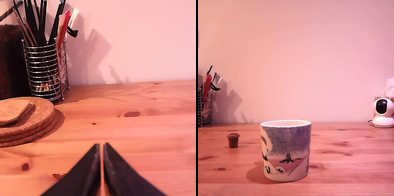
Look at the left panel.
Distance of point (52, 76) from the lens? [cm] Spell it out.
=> sixty centimetres
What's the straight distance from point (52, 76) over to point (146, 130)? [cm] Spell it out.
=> twenty-five centimetres
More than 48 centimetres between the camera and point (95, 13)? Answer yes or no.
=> yes
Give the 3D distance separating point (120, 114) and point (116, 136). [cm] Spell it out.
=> ten centimetres
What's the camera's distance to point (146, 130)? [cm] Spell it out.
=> fifty-two centimetres
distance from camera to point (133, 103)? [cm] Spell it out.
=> sixty-six centimetres
